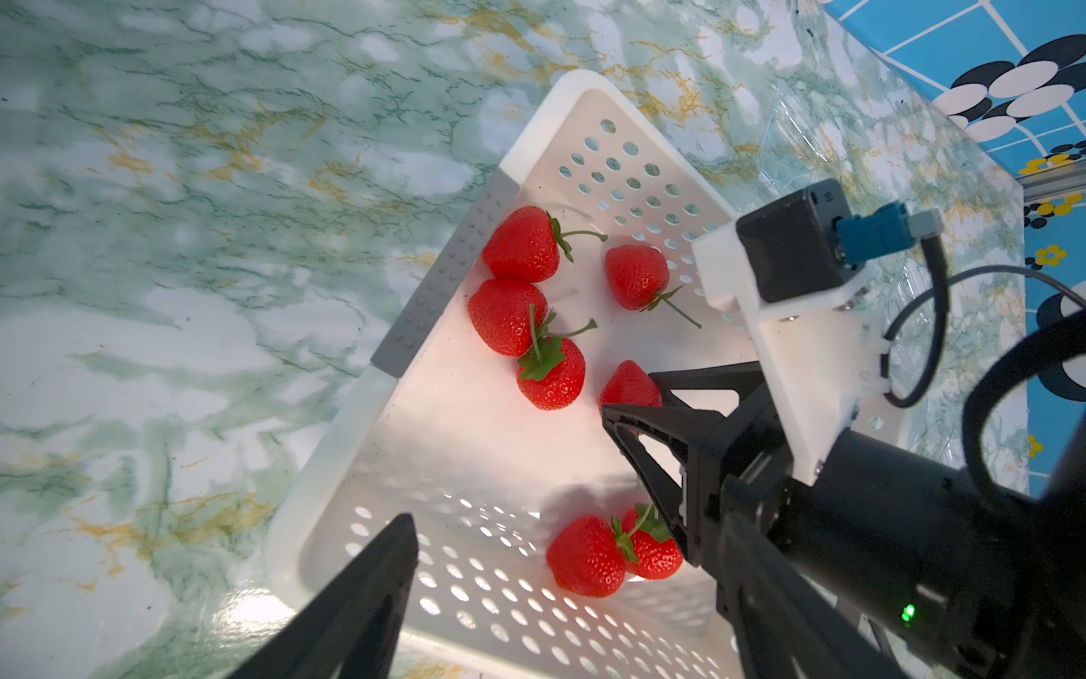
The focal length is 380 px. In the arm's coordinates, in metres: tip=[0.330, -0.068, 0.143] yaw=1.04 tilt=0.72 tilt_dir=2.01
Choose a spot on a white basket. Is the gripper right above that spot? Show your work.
White basket: pixel (439, 446)
Going straight down, the gripper lands at: (455, 441)
Offset right in the picture ≈ -0.009 m
Offset up in the picture ≈ -0.002 m
Picture right, in the arm's axes = (cos(yaw), sin(yaw)) = (cos(1.04), sin(1.04)) = (0.506, 0.862)
Picture up, in the arm's axes = (-sin(yaw), cos(yaw)) = (-0.862, 0.506)
Move = offset right × picture right + offset up × picture up = -0.009 × (0.506, 0.862) + (-0.002) × (-0.862, 0.506) = (-0.003, -0.009) m
Goal = tip + move = (0.330, -0.068) + (-0.003, -0.009) = (0.327, -0.077) m
Length of the move = √((-0.003)² + (-0.009)²) = 0.009 m
Lined up (within 0.02 m)? 0.009 < 0.02, so yes
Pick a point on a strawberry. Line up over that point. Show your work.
Strawberry: pixel (526, 241)
Going straight down, the gripper lands at: (455, 441)
Offset right in the picture ≈ 0.026 m
Offset up in the picture ≈ 0.101 m
Picture right, in the arm's axes = (cos(yaw), sin(yaw)) = (cos(1.04), sin(1.04)) = (0.506, 0.862)
Picture up, in the arm's axes = (-sin(yaw), cos(yaw)) = (-0.862, 0.506)
Move = offset right × picture right + offset up × picture up = 0.026 × (0.506, 0.862) + 0.101 × (-0.862, 0.506) = (-0.074, 0.074) m
Goal = tip + move = (0.330, -0.068) + (-0.074, 0.074) = (0.256, 0.006) m
Length of the move = √((-0.074)² + 0.074²) = 0.105 m
Already lined up (within 0.02 m)? 0.105 ≥ 0.02, so no
